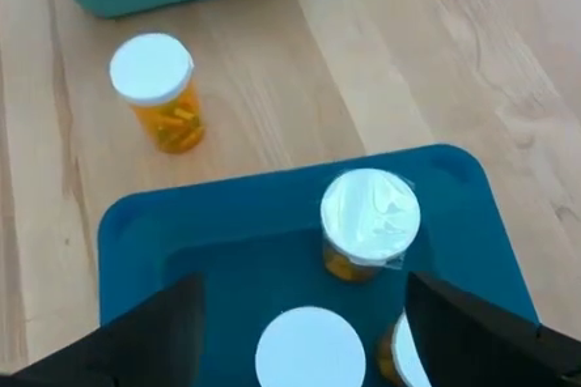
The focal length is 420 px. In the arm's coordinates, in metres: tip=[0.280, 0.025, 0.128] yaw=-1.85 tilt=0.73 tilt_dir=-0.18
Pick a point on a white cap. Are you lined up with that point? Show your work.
White cap: at (309, 351)
Where the gripper would land if lowered straight down: (305, 321)
Offset right in the picture ~ 0.001 m
Offset up in the picture ~ -0.012 m
Picture right, in the arm's axes = (cos(yaw), sin(yaw)) = (cos(-1.85), sin(-1.85)) = (-0.276, -0.961)
Picture up, in the arm's axes = (-sin(yaw), cos(yaw)) = (0.961, -0.276)
Move = offset right * picture right + offset up * picture up = 0.001 * (-0.276, -0.961) + (-0.012) * (0.961, -0.276) = (-0.012, 0.002) m
Target = tip + move = (0.280, 0.025) + (-0.012, 0.002) = (0.268, 0.027) m
Length of the move = sqrt((-0.012)**2 + 0.002**2) = 0.012 m
Lined up (within 0.02 m)? 0.012 < 0.02, so yes
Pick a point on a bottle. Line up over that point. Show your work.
Bottle: at (152, 67)
Where the gripper would land if lowered straight down: (305, 321)
Offset right in the picture ~ -0.078 m
Offset up in the picture ~ 0.136 m
Picture right, in the arm's axes = (cos(yaw), sin(yaw)) = (cos(-1.85), sin(-1.85)) = (-0.276, -0.961)
Picture up, in the arm's axes = (-sin(yaw), cos(yaw)) = (0.961, -0.276)
Move = offset right * picture right + offset up * picture up = -0.078 * (-0.276, -0.961) + 0.136 * (0.961, -0.276) = (0.152, 0.037) m
Target = tip + move = (0.280, 0.025) + (0.152, 0.037) = (0.432, 0.062) m
Length of the move = sqrt(0.152**2 + 0.037**2) = 0.156 m
Already lined up (within 0.02 m)? 0.156 >= 0.02, so no
